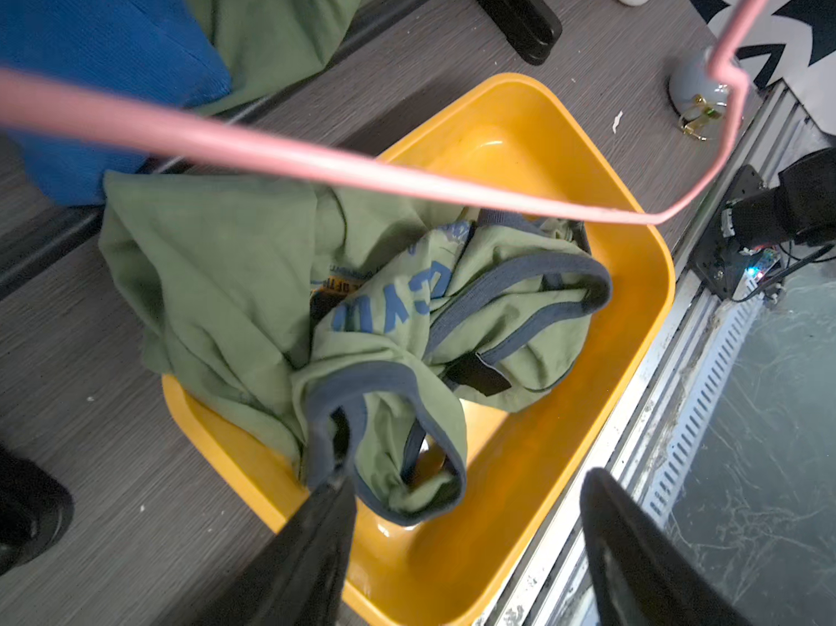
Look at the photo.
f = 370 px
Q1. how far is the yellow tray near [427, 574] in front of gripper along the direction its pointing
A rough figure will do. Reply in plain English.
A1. The remaining forward travel before the fingers are even with the yellow tray near [427, 574] is 8 centimeters.

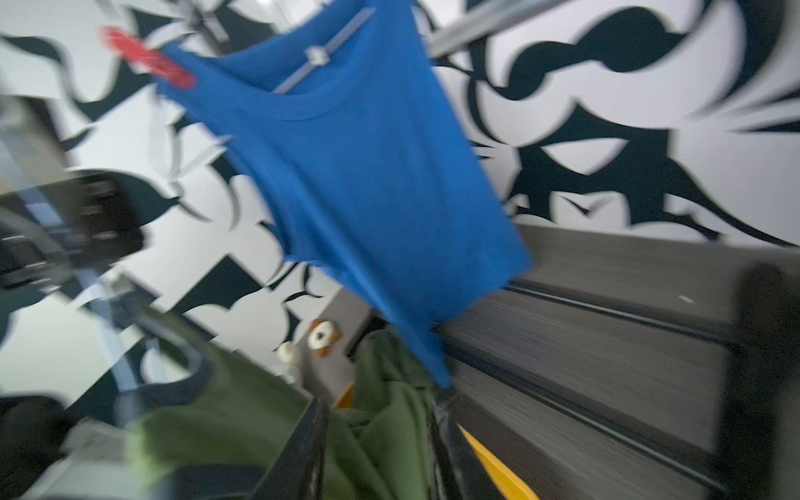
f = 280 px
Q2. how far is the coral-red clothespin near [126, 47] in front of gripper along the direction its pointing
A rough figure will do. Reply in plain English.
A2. The remaining forward travel before the fingers are even with the coral-red clothespin near [126, 47] is 20 centimeters.

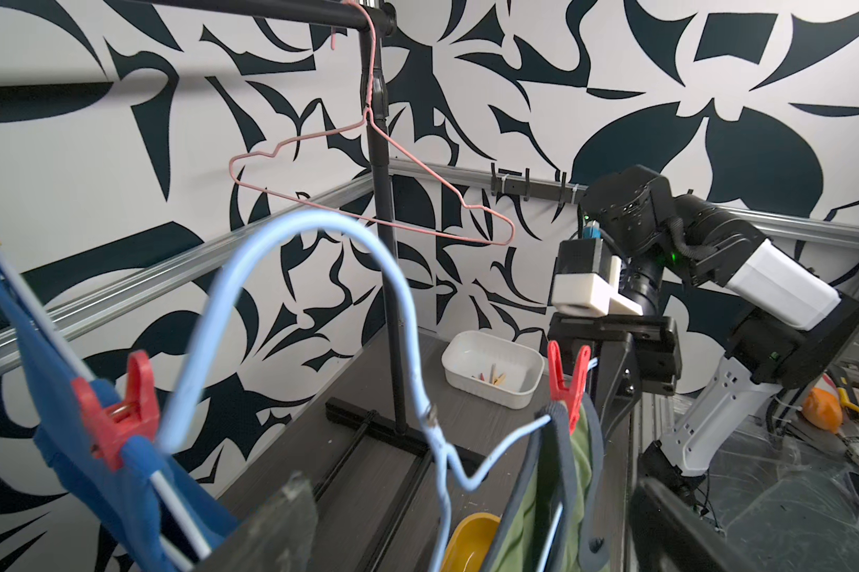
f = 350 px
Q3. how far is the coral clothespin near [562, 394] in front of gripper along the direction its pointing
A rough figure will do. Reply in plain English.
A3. The remaining forward travel before the fingers are even with the coral clothespin near [562, 394] is 12 centimeters.

